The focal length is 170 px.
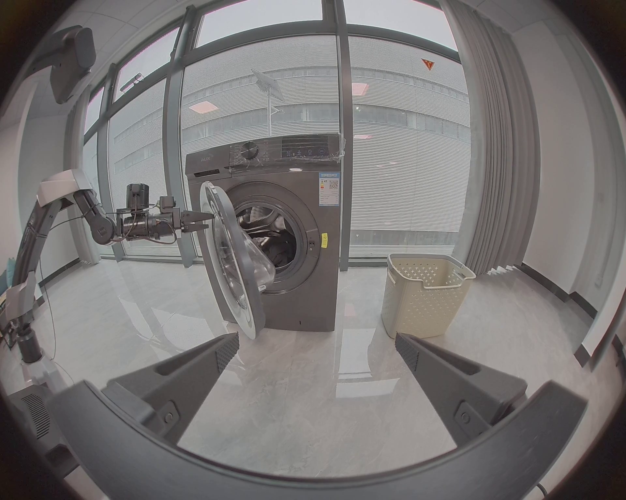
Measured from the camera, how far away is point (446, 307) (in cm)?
59.9

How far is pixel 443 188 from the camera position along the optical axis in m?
1.102

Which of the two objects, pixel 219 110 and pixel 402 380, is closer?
pixel 402 380

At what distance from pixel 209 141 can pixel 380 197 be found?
1.467 meters

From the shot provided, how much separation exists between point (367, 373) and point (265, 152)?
88.8 cm

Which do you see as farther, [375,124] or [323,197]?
[375,124]

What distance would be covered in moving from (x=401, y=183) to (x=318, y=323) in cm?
112.1

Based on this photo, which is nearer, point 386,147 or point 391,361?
point 391,361

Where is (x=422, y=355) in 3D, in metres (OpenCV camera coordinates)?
(0.057, 0.055, 0.070)

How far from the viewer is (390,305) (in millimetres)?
716

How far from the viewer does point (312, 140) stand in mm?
471

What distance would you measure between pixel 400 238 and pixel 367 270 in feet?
1.251

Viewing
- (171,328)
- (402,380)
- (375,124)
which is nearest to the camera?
(402,380)

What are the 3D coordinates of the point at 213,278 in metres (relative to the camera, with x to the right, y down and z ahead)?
(-0.459, 0.133, 0.702)

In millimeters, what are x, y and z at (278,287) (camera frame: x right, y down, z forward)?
(-146, 159, 691)

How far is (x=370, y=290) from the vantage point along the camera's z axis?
42.79 inches

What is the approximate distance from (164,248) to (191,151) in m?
1.138

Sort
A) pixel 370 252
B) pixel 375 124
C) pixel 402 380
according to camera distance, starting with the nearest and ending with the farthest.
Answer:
1. pixel 402 380
2. pixel 375 124
3. pixel 370 252

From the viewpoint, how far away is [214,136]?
111.5 centimetres

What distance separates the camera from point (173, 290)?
1067 mm

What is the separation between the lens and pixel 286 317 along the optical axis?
750 millimetres

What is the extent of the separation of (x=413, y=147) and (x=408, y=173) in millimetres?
203

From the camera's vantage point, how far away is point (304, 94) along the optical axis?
994 mm
